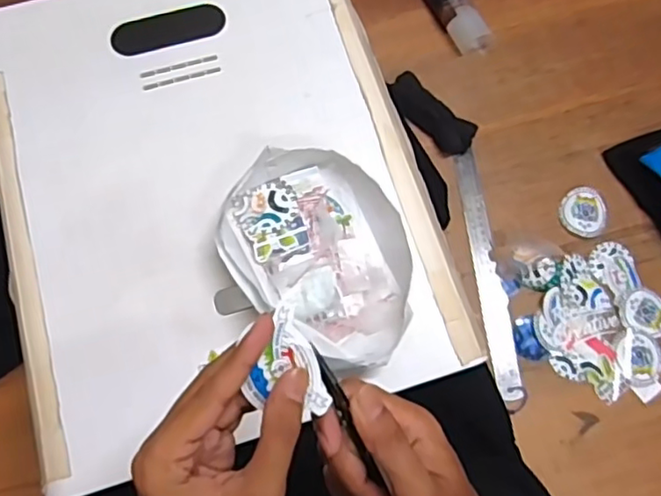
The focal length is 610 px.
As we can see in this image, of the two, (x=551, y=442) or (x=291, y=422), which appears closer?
(x=291, y=422)

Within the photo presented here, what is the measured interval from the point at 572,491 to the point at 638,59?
578 mm

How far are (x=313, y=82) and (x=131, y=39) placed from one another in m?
0.202

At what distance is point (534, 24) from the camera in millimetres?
865

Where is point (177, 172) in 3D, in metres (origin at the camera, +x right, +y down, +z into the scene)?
(-0.149, -0.074, 0.588)

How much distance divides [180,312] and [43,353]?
0.126 meters

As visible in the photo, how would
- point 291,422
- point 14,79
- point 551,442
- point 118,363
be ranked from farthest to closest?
point 551,442 → point 14,79 → point 118,363 → point 291,422

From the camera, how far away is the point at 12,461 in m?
0.683

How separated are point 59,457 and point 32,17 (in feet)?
1.466

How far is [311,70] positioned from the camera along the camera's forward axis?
633 mm

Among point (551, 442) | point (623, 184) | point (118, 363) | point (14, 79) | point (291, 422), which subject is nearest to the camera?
point (291, 422)

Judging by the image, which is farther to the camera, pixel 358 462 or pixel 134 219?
pixel 134 219

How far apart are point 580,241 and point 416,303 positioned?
0.311 m

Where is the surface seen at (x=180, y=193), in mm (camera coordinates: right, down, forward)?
(-144, -53, 581)

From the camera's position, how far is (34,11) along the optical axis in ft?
2.090

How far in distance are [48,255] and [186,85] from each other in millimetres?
215

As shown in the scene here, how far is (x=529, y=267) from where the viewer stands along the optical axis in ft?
2.468

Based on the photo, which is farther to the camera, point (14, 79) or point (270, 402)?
point (14, 79)

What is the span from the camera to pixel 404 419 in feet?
1.186

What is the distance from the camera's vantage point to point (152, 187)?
57.9cm

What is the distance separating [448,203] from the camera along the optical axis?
30.78 inches

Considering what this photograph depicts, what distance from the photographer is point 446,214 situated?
2.547 feet

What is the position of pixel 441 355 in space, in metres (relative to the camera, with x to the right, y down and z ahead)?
(0.100, 0.095, 0.565)
